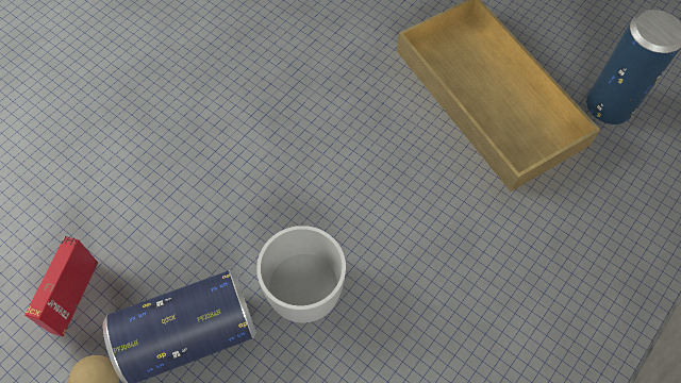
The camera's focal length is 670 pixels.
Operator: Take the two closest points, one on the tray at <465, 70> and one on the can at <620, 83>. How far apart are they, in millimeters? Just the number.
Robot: 25
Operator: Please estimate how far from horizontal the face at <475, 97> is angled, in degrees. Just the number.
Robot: 0
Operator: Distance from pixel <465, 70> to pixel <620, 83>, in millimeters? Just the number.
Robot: 171
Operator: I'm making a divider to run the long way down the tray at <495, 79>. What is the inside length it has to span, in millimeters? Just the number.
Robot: 211
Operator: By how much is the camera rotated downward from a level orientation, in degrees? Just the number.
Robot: 63
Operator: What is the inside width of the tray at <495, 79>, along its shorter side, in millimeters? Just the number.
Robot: 103
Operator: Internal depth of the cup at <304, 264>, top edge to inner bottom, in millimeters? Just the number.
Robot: 53
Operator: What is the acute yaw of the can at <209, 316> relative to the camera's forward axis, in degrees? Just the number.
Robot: 67
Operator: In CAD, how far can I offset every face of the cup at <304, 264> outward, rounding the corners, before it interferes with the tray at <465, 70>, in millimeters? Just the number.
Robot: 200
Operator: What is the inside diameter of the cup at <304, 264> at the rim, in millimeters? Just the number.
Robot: 74
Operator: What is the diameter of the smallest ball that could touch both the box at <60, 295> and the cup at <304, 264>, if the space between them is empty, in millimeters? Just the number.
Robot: 167
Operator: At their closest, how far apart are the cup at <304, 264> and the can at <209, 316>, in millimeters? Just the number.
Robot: 17
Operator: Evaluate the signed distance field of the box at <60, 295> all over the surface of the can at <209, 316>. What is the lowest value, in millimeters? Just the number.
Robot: 47
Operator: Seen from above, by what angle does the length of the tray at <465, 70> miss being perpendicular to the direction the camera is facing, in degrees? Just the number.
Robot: 59
